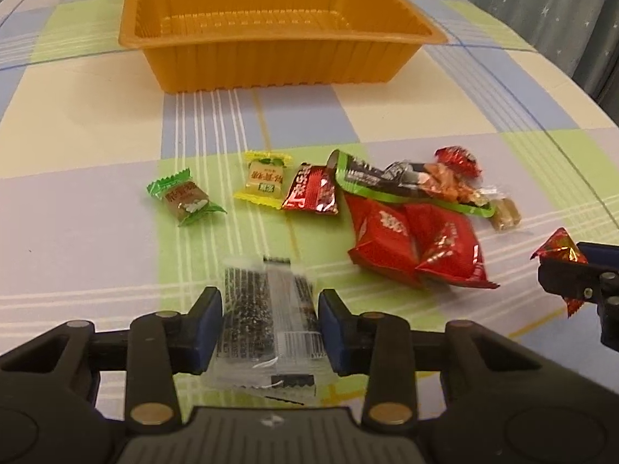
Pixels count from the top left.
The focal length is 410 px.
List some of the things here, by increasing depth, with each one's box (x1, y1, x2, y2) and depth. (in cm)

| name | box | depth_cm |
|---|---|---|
| red snack packet | [531, 228, 587, 317] | 18.0 |
| red snack packet | [403, 204, 498, 289] | 19.9 |
| red snack packet | [344, 193, 421, 288] | 20.1 |
| green snack packet | [328, 150, 495, 217] | 23.2 |
| green snack packet | [147, 168, 225, 226] | 23.3 |
| red snack packet | [282, 163, 338, 215] | 24.8 |
| yellow snack packet | [234, 151, 293, 209] | 25.0 |
| red snack packet | [435, 146, 481, 180] | 28.0 |

